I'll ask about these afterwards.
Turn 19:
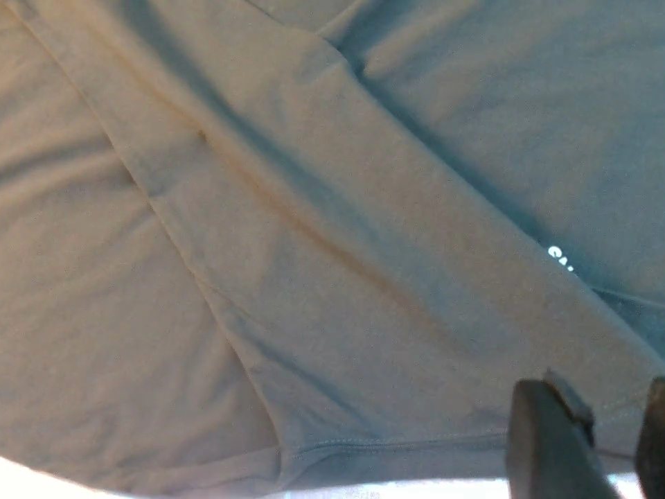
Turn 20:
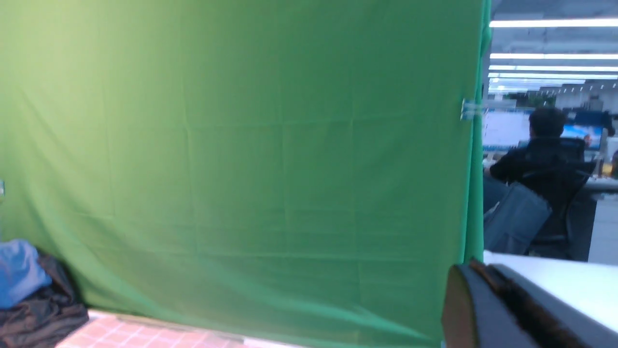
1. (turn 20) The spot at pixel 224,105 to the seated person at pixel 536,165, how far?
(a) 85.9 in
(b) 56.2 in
a
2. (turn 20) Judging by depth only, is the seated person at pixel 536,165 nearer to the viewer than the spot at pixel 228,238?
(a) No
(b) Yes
a
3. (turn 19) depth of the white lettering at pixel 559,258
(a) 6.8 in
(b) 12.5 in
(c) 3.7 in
b
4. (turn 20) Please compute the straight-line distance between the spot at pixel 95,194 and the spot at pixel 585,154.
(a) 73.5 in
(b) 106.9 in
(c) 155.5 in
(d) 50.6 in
b
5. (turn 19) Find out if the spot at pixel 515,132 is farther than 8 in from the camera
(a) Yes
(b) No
a
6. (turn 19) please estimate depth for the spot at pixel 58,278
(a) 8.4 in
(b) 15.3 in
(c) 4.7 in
b
